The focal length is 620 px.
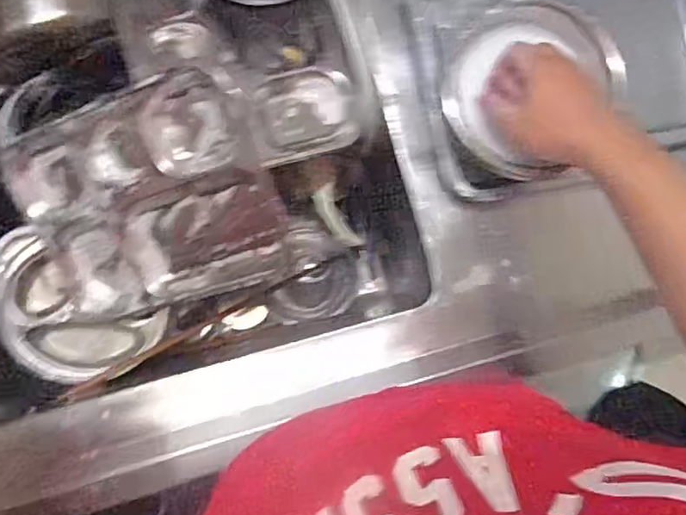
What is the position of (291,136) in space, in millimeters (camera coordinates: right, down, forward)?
(-60, -140, 712)

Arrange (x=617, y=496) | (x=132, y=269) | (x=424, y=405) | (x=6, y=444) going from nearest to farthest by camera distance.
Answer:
(x=617, y=496) → (x=424, y=405) → (x=6, y=444) → (x=132, y=269)

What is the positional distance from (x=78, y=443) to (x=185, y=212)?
0.852 feet

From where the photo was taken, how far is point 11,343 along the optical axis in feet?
2.35

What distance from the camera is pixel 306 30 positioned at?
730 mm

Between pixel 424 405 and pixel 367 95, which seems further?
pixel 367 95

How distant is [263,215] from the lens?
0.66m

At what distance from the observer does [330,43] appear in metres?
0.72

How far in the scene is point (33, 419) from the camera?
24.68 inches

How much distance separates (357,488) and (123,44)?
1.755ft

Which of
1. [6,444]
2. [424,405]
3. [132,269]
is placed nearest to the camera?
[424,405]

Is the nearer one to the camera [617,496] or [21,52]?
[617,496]

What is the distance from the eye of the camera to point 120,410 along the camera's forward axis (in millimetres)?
645

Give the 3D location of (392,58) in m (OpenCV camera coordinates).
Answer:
(0.053, -0.215, 0.665)

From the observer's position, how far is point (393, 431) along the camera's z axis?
1.593ft

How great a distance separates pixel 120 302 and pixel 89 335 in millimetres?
107

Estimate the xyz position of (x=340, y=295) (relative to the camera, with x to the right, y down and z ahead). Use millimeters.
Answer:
(-4, 51, 829)

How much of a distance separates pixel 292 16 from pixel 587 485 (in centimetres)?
61.5

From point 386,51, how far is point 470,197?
0.18 meters

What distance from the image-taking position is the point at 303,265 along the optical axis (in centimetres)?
85.7

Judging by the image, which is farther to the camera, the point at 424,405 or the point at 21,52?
the point at 21,52

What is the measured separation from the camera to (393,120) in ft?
2.18

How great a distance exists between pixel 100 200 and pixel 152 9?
23.0 centimetres
